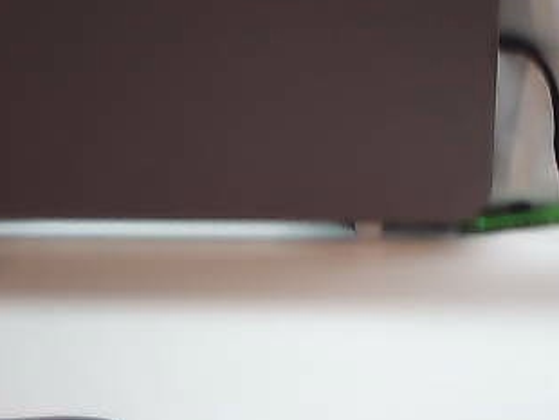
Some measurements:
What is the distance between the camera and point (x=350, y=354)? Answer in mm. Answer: 554 millimeters.
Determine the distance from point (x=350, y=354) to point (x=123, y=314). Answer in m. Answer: 0.184 meters.
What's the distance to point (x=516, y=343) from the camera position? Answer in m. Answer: 0.546 meters.
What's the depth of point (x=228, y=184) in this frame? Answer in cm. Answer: 69.5 centimeters.
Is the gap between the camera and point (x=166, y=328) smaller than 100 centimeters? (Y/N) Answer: Y.
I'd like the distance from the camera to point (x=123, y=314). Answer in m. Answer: 0.630 meters.
